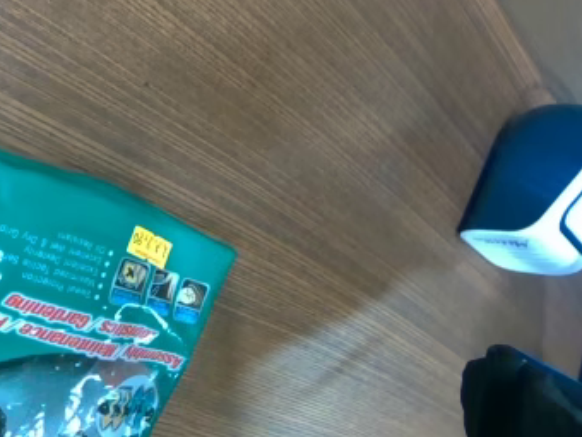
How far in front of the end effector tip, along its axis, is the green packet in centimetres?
Around 10.7 cm.
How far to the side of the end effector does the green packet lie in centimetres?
Left by 6.1 cm.
